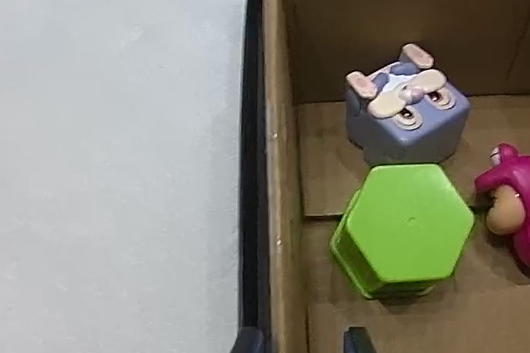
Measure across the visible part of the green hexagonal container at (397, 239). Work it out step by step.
True size ≈ 4.6 cm
Opposite edges: (364, 181), (437, 283)
Apparent size = √((437 - 364)² + (283 - 181)²) = 125 px
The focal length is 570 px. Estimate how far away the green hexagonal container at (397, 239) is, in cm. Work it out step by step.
Depth = focal length · true size / apparent size = 570 · 4.6 / 125 = 21.0 cm
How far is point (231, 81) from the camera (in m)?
0.308
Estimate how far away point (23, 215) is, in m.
0.273
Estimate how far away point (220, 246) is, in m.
0.262
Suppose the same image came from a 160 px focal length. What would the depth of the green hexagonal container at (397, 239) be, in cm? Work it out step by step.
Depth = focal length · true size / apparent size = 160 · 4.6 / 125 = 5.9 cm
